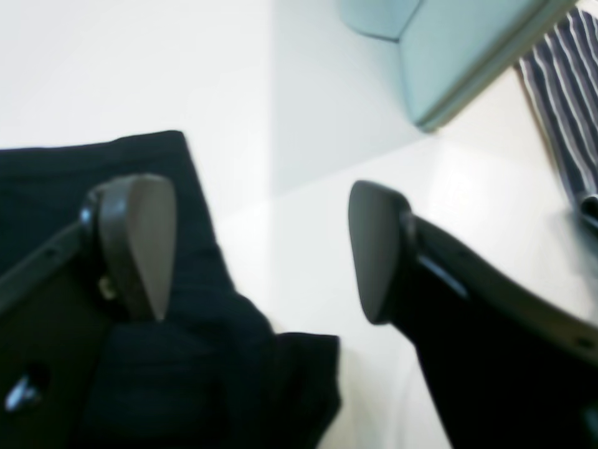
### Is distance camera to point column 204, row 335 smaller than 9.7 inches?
yes

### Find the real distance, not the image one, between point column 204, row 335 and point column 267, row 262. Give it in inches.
about 2 inches

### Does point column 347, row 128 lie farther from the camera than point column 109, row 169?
yes

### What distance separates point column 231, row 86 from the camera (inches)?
about 10 inches

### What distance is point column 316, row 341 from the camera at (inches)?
about 8 inches

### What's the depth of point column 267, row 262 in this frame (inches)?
about 9 inches

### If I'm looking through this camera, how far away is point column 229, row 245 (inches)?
about 8 inches

